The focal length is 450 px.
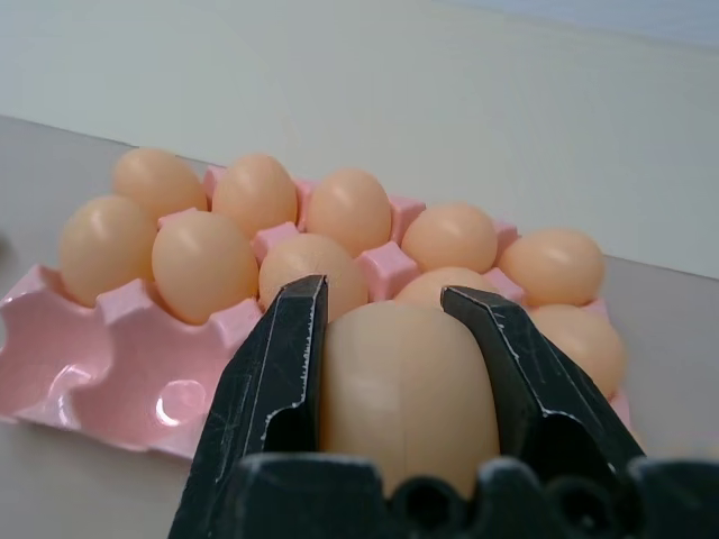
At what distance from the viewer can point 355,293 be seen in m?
0.171

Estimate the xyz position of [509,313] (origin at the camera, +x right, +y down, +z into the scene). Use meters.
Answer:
(0.028, 0.008, 0.078)

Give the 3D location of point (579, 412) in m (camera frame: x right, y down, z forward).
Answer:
(0.032, 0.020, 0.062)

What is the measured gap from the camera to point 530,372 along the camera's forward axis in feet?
0.218

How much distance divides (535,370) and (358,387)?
0.027m

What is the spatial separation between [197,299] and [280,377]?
113mm

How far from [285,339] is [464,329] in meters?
0.035

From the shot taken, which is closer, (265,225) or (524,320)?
(524,320)

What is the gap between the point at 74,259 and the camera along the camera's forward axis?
0.559 ft

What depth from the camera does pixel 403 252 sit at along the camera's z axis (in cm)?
19.3

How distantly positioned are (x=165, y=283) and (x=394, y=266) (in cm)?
8.9

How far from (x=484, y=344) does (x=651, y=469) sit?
0.097 ft

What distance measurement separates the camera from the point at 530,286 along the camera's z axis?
0.183 meters

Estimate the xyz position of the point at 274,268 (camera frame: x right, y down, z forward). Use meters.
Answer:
(-0.029, 0.000, 0.165)

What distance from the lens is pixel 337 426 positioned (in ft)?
0.232

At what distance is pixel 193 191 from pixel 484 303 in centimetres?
17.3

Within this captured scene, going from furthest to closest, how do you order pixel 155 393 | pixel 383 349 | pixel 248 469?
pixel 155 393
pixel 383 349
pixel 248 469

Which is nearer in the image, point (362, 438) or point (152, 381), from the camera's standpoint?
point (362, 438)

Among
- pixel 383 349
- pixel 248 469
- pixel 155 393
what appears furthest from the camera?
pixel 155 393

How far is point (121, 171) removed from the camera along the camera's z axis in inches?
8.06

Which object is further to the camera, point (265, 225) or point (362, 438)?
point (265, 225)

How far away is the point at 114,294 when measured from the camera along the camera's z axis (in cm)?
16.7

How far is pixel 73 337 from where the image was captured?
0.549 ft
